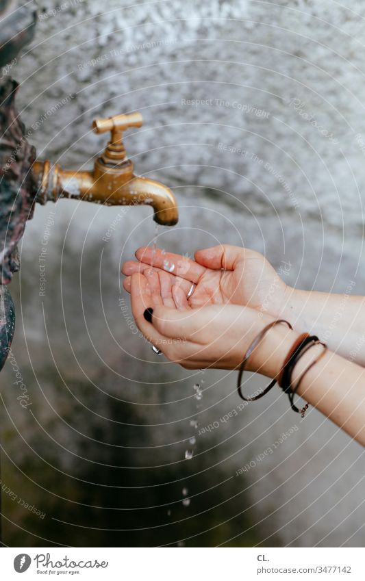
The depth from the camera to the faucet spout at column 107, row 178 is 63.7 centimeters.
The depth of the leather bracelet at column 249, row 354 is 68.8 centimeters.
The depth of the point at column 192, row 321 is 66.3 centimeters.
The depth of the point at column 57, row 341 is 90.0 centimeters.
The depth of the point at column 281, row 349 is 67.9 centimeters.
